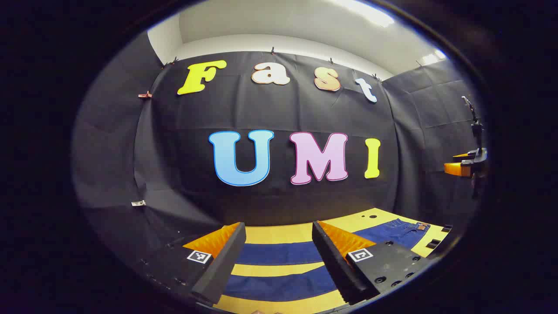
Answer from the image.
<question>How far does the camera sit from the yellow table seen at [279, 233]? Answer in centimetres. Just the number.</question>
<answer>68.1</answer>
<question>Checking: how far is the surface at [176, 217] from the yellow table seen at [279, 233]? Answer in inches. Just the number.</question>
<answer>26.8</answer>
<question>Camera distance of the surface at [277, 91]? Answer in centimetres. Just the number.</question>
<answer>81.9</answer>
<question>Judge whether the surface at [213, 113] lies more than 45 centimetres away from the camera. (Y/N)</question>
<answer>Y.</answer>
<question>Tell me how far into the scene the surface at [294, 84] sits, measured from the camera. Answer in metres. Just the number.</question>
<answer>0.842</answer>
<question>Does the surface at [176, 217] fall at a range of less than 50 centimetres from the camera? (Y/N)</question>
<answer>N.</answer>
